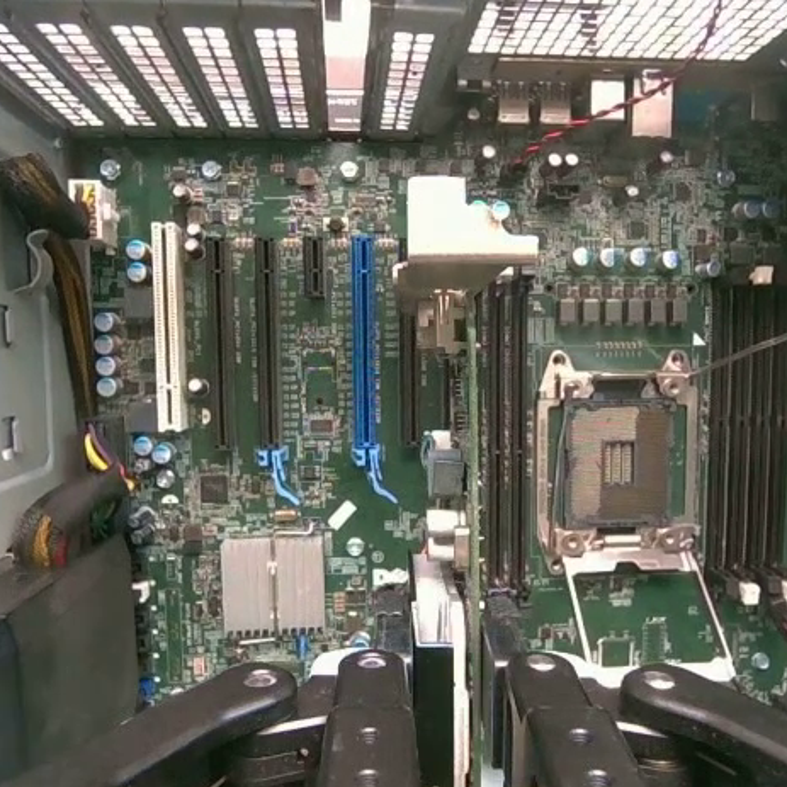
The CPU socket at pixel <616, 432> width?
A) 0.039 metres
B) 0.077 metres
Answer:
B
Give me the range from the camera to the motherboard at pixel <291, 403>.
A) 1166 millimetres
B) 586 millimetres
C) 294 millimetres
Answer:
C
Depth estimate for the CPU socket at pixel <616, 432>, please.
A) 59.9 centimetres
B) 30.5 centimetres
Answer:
B
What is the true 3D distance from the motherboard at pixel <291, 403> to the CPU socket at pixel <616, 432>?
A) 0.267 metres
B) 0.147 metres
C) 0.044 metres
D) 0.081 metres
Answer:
B
